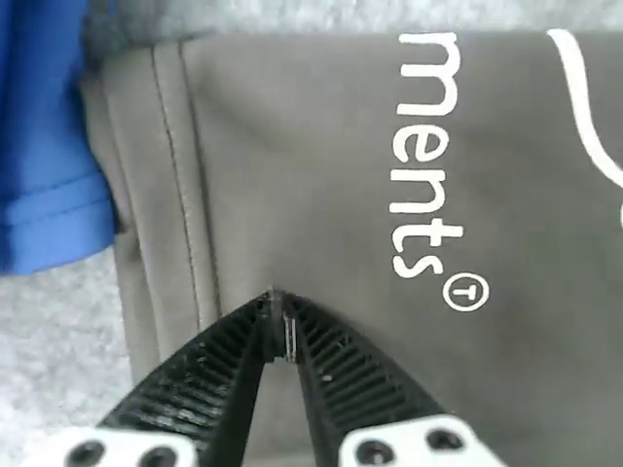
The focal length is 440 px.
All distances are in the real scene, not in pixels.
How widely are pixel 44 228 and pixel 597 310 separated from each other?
0.149 m

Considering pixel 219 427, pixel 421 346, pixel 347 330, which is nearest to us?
pixel 219 427

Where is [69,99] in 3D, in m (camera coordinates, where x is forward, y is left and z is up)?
(0.104, 0.054, 0.030)

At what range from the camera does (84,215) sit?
104mm

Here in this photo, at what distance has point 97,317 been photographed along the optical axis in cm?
13.2

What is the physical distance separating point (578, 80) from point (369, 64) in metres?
0.055

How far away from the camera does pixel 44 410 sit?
13.9cm

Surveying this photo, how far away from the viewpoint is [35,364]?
0.136 metres

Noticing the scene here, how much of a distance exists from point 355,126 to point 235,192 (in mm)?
37

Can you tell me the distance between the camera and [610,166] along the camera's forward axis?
12.0 cm

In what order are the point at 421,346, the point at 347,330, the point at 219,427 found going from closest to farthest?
the point at 219,427 → the point at 347,330 → the point at 421,346

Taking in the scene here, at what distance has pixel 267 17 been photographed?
0.116 m

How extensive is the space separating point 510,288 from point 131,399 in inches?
4.02

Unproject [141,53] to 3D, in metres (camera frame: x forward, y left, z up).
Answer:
(0.109, 0.039, 0.044)

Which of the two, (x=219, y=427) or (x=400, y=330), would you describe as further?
(x=400, y=330)

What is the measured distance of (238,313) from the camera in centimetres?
11.5

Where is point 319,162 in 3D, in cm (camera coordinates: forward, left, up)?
(11.8, -0.5, 1.8)

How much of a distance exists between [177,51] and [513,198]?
97mm

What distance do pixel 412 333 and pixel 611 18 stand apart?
3.94 inches

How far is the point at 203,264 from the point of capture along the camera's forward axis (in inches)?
4.78

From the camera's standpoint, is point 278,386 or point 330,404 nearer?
point 330,404

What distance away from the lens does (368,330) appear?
0.128 meters
